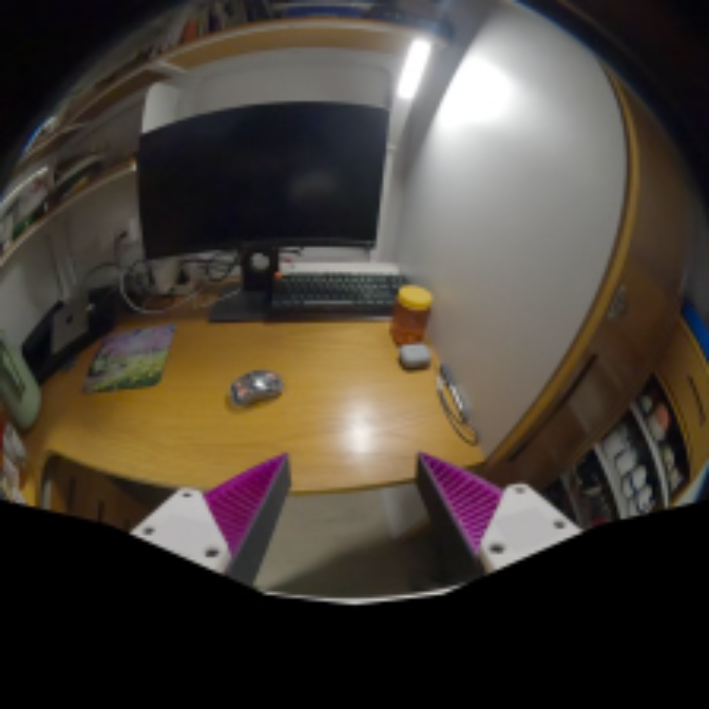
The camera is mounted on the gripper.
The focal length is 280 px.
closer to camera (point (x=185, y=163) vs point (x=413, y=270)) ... point (x=185, y=163)
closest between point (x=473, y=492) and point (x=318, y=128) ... point (x=473, y=492)
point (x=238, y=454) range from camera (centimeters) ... 39.3
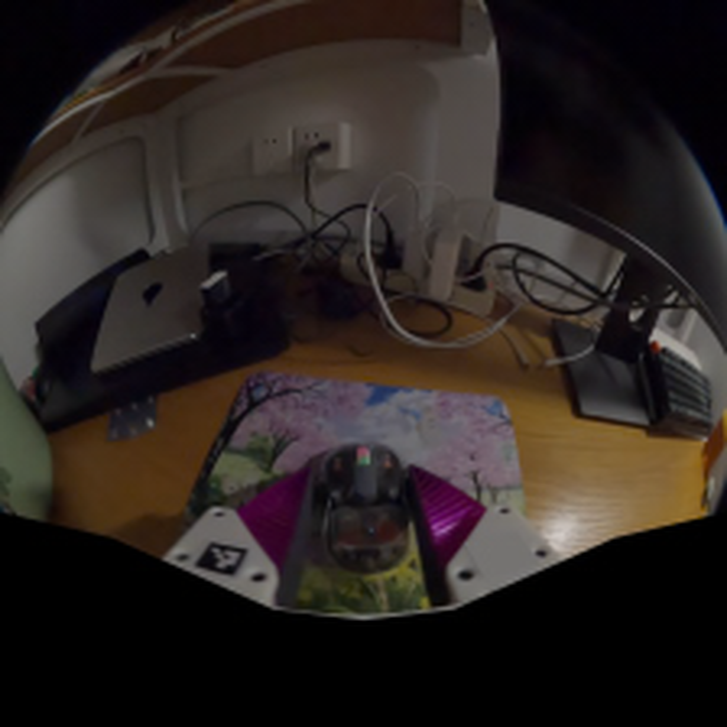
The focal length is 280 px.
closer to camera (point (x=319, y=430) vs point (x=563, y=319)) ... point (x=319, y=430)
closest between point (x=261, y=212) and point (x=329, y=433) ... point (x=329, y=433)
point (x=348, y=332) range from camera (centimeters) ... 34.1
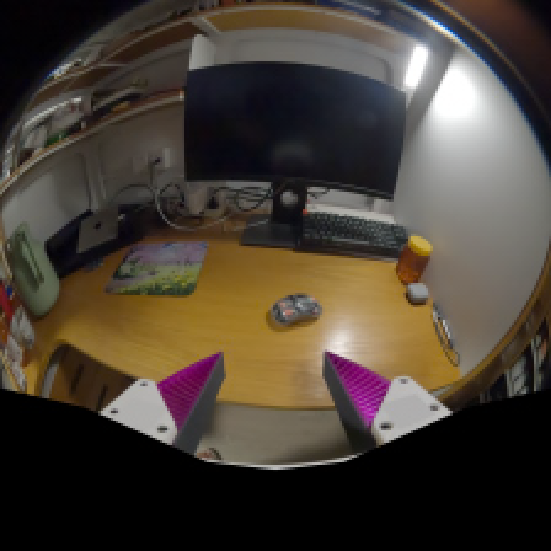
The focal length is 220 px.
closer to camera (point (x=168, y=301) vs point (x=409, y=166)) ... point (x=168, y=301)
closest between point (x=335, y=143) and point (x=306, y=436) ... point (x=335, y=143)
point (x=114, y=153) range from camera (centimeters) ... 63.3
